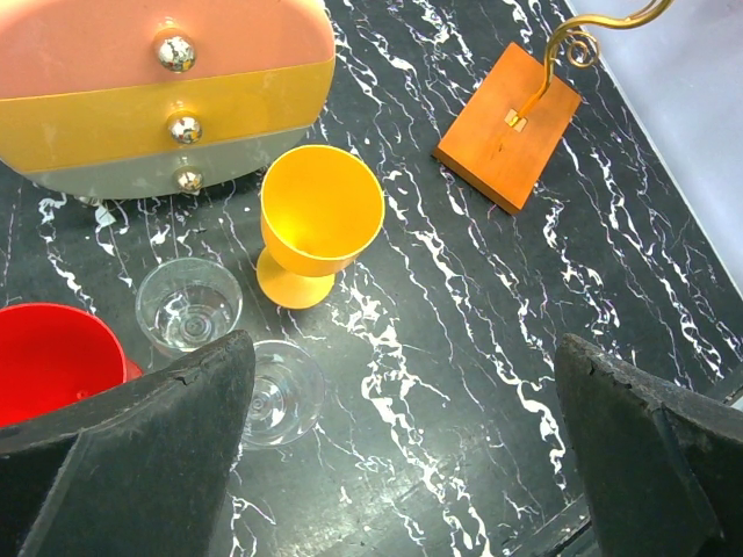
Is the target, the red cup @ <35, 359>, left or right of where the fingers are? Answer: left
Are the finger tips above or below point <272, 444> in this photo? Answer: Above.
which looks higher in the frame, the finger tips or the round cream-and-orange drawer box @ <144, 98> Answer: The round cream-and-orange drawer box @ <144, 98>.
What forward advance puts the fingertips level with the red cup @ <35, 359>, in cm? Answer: Approx. 7.3 cm.
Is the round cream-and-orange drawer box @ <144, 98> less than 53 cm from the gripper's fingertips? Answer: Yes.
